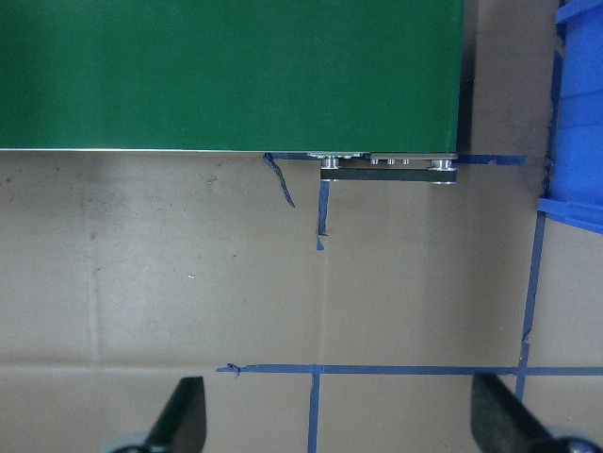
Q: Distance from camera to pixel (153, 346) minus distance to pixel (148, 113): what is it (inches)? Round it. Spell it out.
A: Four inches.
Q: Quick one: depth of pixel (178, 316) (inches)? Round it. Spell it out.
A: Nineteen inches.
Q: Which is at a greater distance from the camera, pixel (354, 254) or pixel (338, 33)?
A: Pixel (354, 254).
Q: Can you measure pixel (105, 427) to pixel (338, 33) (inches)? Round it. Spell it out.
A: Nineteen inches.
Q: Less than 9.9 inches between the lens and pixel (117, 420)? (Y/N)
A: N.
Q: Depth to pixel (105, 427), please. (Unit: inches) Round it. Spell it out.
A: Twenty inches.
